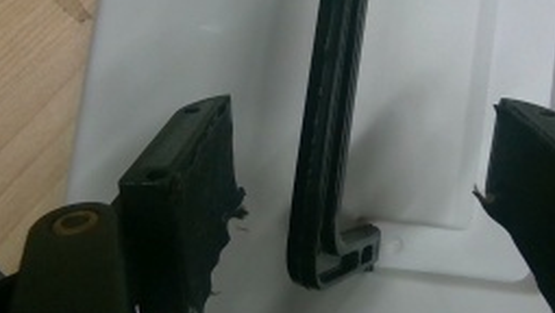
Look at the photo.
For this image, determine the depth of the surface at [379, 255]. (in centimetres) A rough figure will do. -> 14 cm
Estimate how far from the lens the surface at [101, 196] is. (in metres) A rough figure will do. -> 0.14 m
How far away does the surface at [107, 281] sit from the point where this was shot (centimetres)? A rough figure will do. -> 6 cm
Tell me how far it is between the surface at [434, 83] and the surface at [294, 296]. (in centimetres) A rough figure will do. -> 7 cm
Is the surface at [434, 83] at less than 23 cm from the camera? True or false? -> true
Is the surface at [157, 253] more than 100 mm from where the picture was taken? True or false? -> false
